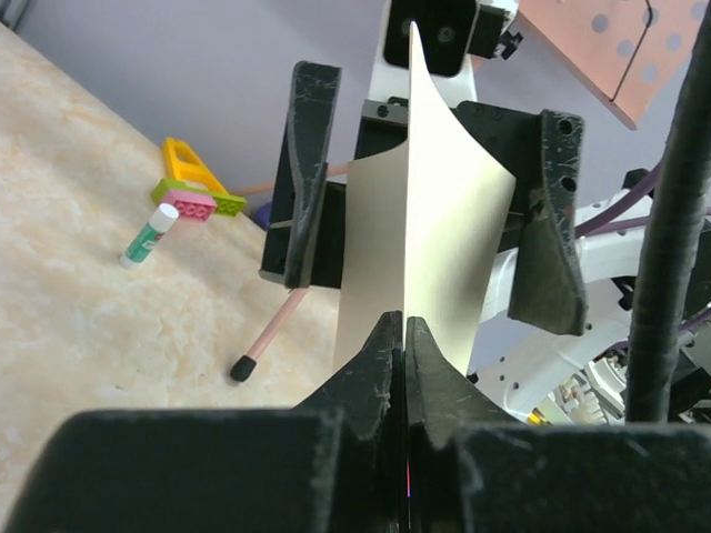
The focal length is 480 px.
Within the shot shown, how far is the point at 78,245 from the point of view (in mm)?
497

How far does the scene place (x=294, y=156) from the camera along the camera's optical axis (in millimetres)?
195

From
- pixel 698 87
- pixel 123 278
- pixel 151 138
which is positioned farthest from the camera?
pixel 151 138

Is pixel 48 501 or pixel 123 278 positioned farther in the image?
pixel 123 278

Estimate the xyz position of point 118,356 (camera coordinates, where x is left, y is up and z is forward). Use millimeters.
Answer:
(207, -80, 443)

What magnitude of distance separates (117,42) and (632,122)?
70.9 cm

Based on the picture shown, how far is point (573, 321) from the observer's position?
15.3cm

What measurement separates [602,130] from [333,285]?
634 millimetres

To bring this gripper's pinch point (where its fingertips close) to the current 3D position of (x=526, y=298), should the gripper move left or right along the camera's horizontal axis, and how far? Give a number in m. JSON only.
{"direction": "right", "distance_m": 0.058}

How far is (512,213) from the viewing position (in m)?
0.230

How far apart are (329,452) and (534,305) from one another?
0.171 m

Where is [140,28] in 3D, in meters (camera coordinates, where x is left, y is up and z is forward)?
(0.304, 0.340, 0.711)

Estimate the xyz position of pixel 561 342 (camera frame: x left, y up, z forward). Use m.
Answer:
(-0.214, -0.079, 0.480)

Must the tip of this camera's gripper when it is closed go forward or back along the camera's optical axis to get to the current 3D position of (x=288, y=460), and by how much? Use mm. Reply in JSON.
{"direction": "back", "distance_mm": 116}

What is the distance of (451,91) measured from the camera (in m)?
0.246

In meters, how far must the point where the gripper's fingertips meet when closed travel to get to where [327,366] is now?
0.504

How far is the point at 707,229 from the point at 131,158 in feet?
2.158

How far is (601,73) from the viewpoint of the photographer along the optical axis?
515 mm

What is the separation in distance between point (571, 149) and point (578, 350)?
319mm

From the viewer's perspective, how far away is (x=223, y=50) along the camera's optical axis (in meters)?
0.712

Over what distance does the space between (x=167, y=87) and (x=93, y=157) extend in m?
0.196

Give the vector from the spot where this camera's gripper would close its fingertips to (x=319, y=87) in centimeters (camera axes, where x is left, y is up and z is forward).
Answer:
(3.0, 9.9, 6.6)

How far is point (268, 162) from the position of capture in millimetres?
775

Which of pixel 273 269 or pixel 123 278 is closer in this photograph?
pixel 273 269

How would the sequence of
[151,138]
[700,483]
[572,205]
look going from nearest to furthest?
1. [700,483]
2. [572,205]
3. [151,138]

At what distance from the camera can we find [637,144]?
689mm
